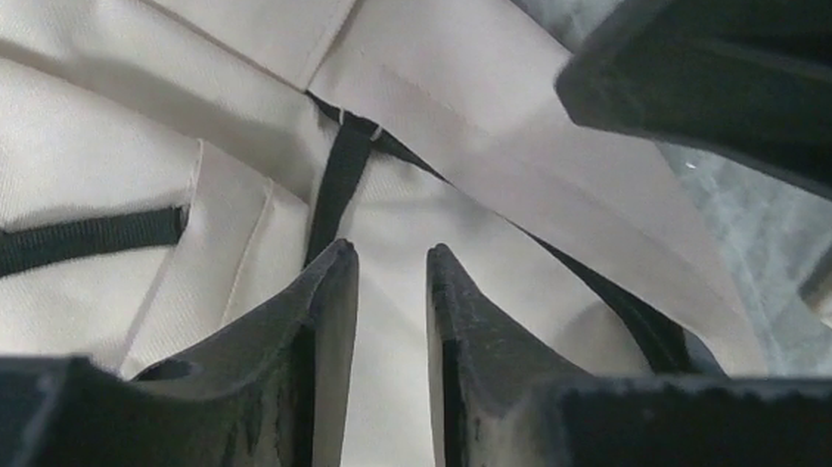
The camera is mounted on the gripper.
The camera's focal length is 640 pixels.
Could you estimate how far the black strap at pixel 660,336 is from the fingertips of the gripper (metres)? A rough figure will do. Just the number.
0.08

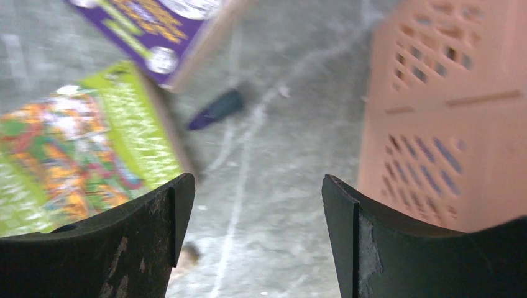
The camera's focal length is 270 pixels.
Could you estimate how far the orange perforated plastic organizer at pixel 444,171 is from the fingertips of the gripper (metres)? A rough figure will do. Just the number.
0.10

